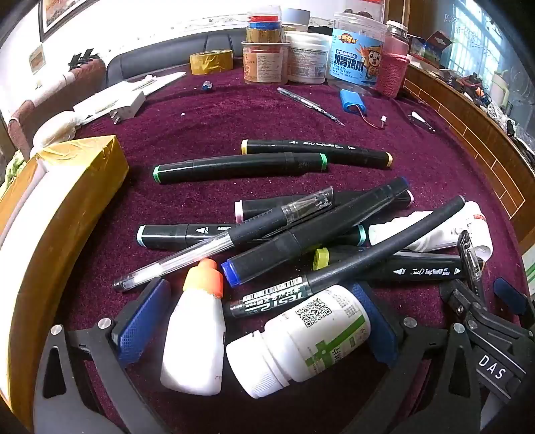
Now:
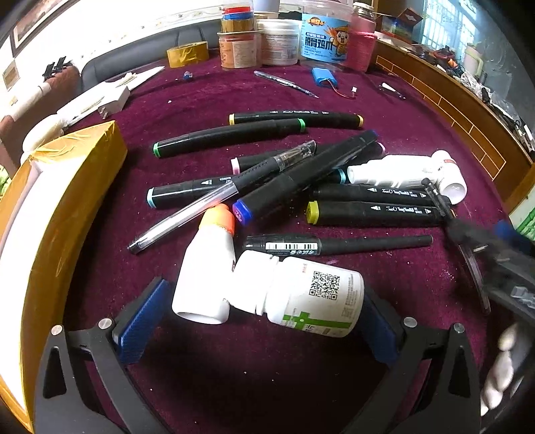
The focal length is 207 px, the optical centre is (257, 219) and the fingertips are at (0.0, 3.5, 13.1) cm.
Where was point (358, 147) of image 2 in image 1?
[384, 200]
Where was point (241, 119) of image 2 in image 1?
[255, 148]
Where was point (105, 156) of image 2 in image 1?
[102, 174]
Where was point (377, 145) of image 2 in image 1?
[405, 194]
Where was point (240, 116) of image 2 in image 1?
[255, 143]
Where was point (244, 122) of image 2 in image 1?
[258, 152]
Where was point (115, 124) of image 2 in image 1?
[115, 140]
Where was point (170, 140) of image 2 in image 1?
[173, 165]
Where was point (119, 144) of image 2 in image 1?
[119, 161]
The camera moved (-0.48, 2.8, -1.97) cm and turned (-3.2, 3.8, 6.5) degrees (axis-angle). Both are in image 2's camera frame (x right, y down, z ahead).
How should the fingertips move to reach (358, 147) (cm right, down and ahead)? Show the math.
Same point in image 1: (384, 200)
Lens distortion: too large to triangulate
Depth by eye ≈ 13.9 cm
Right of the camera ≈ 7.9 cm
Down from the camera ≈ -5.6 cm
From the fingertips = (right, down, depth) − fingertips = (7.9, -5.6, 13.9) − (0.0, 3.5, 13.1) = (7.9, -9.1, 0.8) cm
Between the fingers? no
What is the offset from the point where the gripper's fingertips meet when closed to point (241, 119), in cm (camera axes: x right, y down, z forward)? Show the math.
Same point in image 1: (255, 148)
Lens distortion: too large to triangulate
Depth by eye ≈ 18.6 cm
Right of the camera ≈ -1.5 cm
Down from the camera ≈ -9.9 cm
From the fingertips = (right, down, depth) − fingertips = (-1.5, -9.9, 18.6) − (0.0, 3.5, 13.1) = (-1.5, -13.4, 5.5) cm
Between the fingers? no
